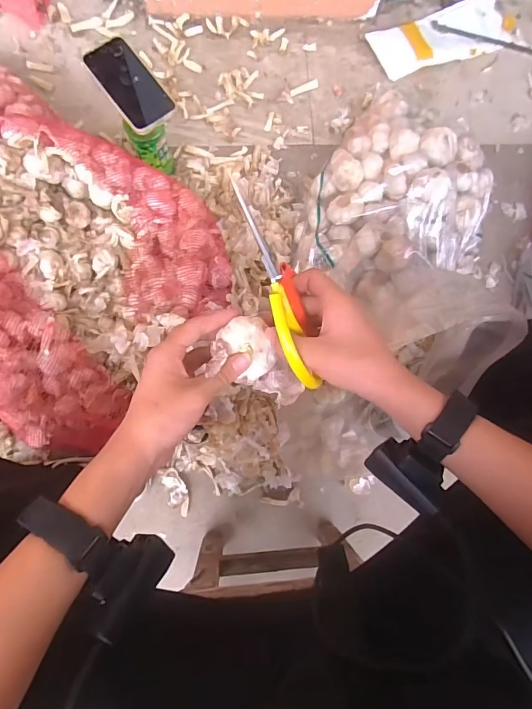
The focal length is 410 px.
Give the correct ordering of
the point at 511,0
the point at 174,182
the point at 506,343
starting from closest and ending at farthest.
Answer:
the point at 506,343
the point at 174,182
the point at 511,0

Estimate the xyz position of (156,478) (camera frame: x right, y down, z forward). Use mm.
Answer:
(-201, 228, 760)

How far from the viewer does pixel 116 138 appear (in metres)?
0.832

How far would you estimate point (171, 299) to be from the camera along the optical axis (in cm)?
68.5

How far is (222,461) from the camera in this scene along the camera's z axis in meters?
0.757

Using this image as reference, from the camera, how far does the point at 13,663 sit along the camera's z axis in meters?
0.247

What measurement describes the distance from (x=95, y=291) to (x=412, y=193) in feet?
1.877

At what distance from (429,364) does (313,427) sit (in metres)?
0.233

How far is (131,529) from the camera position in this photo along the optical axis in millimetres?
750

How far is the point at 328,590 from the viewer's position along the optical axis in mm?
405

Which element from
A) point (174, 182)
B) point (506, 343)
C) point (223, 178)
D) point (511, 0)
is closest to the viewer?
point (506, 343)

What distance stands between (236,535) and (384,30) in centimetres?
109.8

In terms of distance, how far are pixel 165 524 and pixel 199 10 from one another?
41.59 inches

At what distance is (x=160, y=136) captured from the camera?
720 mm

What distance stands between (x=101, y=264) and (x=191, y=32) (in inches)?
22.77

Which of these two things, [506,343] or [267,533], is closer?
[506,343]

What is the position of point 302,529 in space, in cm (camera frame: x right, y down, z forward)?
(6.9, 32.5, 76.8)

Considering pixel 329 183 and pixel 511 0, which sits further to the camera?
pixel 511 0

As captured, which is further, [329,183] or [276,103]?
[276,103]

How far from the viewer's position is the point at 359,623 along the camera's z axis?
1.224 ft

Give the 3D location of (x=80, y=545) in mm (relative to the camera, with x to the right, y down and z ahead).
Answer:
(-126, 130, 281)

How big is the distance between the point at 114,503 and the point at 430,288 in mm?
546

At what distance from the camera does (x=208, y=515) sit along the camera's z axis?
2.500 feet
